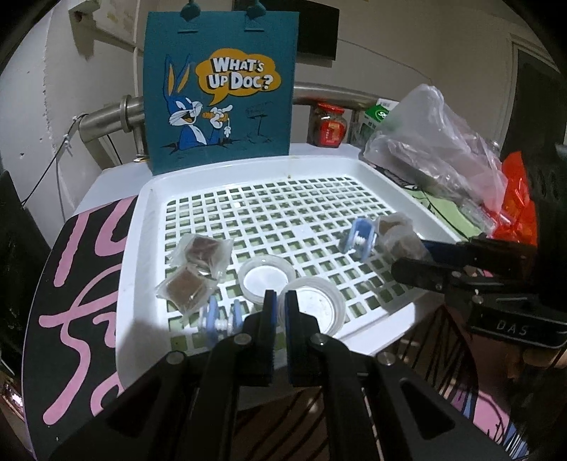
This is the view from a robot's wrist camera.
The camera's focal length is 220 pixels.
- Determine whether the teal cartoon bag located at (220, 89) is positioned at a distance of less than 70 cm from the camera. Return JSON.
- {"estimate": true}
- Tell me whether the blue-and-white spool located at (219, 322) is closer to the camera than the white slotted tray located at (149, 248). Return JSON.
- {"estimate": true}
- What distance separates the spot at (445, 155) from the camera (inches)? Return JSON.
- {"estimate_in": 12.3}
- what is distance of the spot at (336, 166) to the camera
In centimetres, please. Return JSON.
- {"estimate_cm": 31.4}
